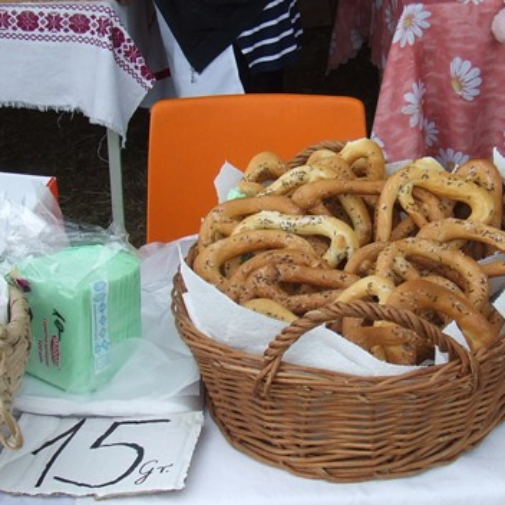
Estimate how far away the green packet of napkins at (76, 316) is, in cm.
144.2
